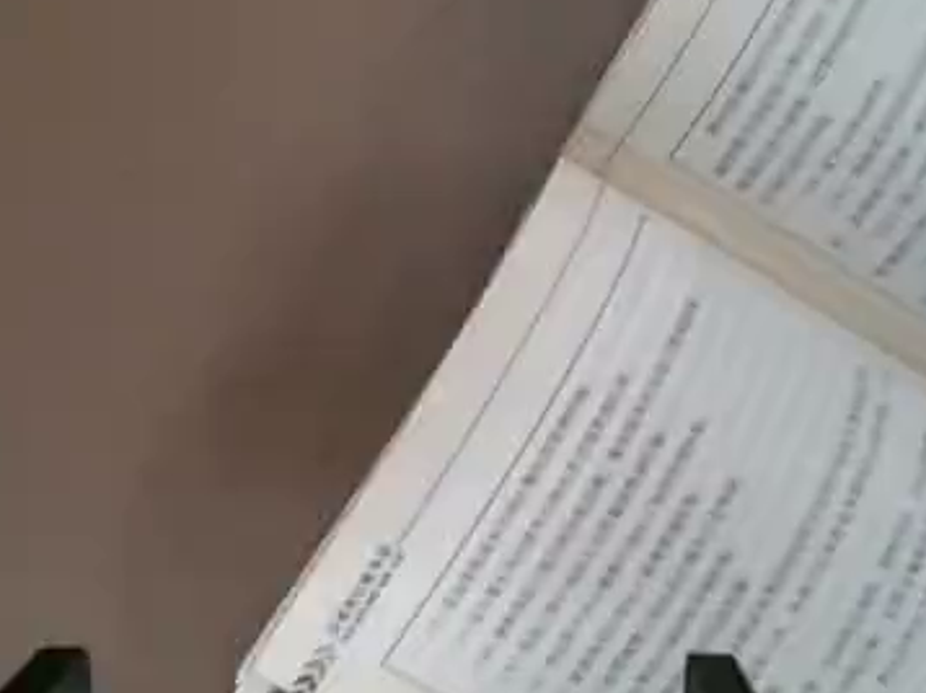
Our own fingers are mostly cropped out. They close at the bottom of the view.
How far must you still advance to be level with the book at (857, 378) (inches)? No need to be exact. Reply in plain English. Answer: Along the gripper's pointing direction, the book at (857, 378) lies ahead of the fingertips by 3in.
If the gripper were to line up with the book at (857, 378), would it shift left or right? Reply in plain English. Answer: The book at (857, 378) is positioned to the gripper's right.
